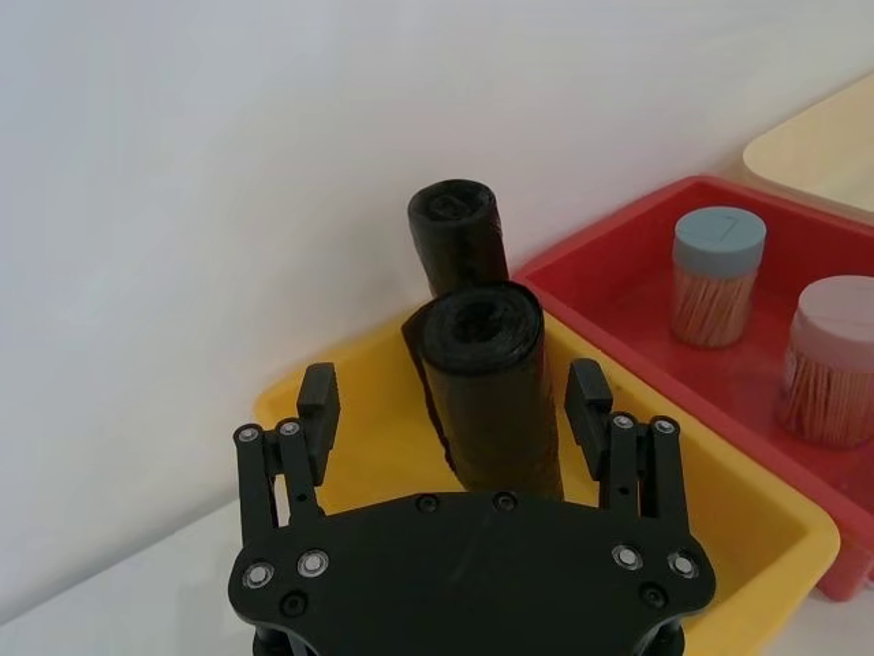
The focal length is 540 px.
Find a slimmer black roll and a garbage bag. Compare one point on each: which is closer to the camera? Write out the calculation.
Slimmer black roll: pixel (459, 237), depth ≈ 25.1 cm
Garbage bag: pixel (481, 391), depth ≈ 17.5 cm
Compare the depths: 17.5 < 25.1
Closer: garbage bag
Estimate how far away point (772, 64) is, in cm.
41.4
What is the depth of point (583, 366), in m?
0.173
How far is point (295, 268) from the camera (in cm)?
30.0
